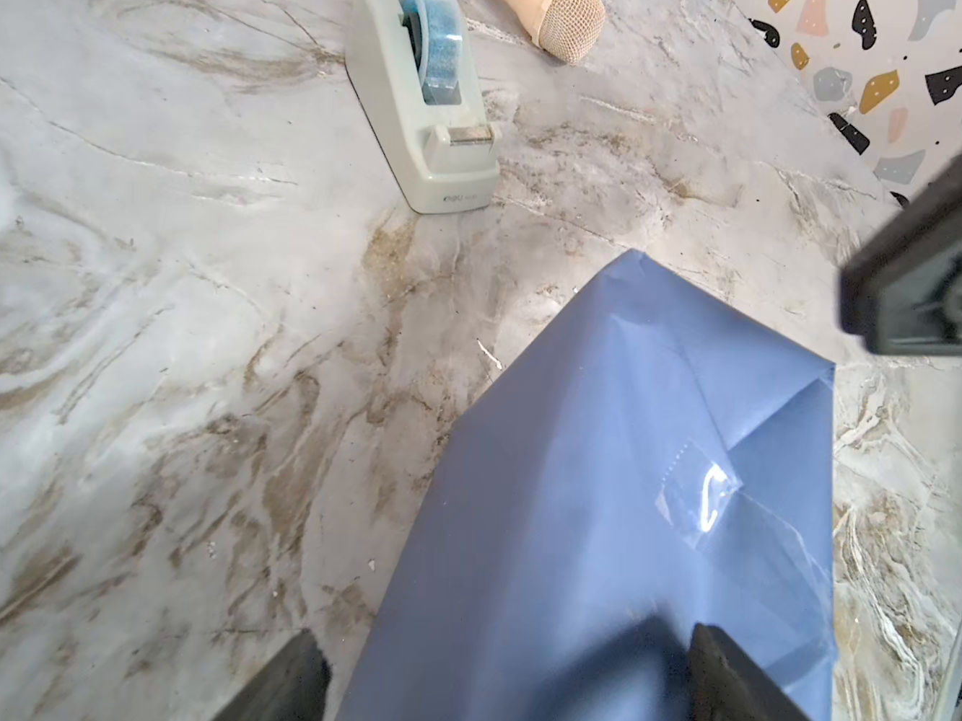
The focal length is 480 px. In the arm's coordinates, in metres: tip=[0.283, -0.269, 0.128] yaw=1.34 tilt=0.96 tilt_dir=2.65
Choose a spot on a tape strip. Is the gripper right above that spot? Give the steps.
Tape strip: at (700, 490)
Spot straight below the gripper: (504, 667)
Offset right in the image ≈ 0.039 m
Offset up in the image ≈ 0.032 m
Image right, in the arm's axes = (cos(yaw), sin(yaw)) = (cos(1.34), sin(1.34)) = (0.229, 0.973)
Image up, in the arm's axes = (-sin(yaw), cos(yaw)) = (-0.973, 0.229)
Move = offset right · image right + offset up · image up = 0.039 · (0.229, 0.973) + 0.032 · (-0.973, 0.229) = (-0.022, 0.045) m
Target = tip + move = (0.283, -0.269) + (-0.022, 0.045) = (0.261, -0.224) m
Length of the move = √((-0.022)² + 0.045²) = 0.050 m
Lined up (within 0.02 m)? 0.050 ≥ 0.02, so no
